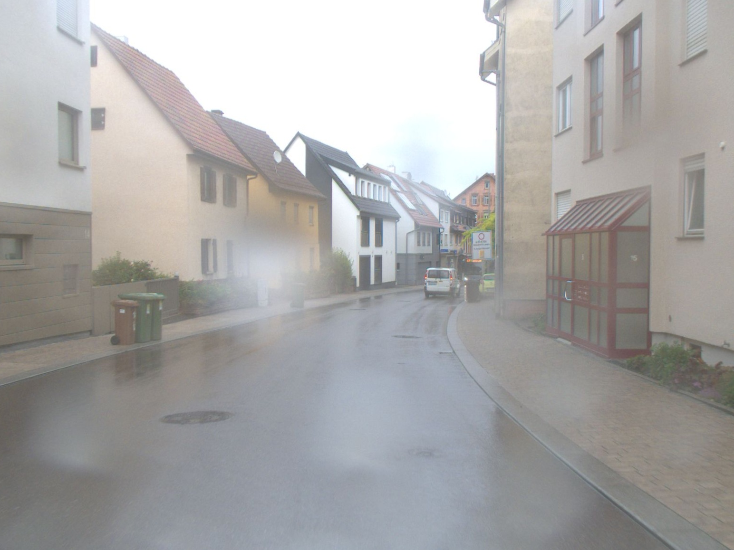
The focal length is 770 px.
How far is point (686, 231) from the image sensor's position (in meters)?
12.7

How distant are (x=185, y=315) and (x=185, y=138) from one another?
632cm

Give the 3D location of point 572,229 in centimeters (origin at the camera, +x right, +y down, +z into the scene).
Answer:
(419, -88, 1568)

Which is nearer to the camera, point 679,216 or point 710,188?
point 710,188

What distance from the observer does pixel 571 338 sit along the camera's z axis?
1602 centimetres

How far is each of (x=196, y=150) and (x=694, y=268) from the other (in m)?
19.6

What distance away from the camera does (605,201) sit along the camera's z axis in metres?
15.5

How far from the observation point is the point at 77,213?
1800 centimetres

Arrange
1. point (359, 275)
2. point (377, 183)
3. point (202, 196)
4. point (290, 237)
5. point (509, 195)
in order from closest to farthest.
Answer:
point (509, 195) < point (202, 196) < point (290, 237) < point (359, 275) < point (377, 183)

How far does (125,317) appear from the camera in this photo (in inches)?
658

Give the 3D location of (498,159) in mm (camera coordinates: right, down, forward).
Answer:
(4557, -3811, 26628)

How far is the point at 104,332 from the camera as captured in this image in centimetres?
1952

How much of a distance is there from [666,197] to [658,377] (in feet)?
12.4

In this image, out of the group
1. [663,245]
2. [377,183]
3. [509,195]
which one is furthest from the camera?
[377,183]

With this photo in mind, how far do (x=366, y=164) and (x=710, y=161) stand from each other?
213ft

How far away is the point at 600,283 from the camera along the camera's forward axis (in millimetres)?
14091

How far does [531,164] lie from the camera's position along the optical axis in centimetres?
2607

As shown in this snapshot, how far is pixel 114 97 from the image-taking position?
2832cm

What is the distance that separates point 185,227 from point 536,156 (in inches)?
501

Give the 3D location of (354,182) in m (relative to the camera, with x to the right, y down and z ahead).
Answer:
(-0.94, -6.57, 57.19)

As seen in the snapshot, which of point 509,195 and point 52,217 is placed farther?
point 509,195

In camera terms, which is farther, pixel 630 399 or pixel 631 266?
pixel 631 266

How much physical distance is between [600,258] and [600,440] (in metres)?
7.37
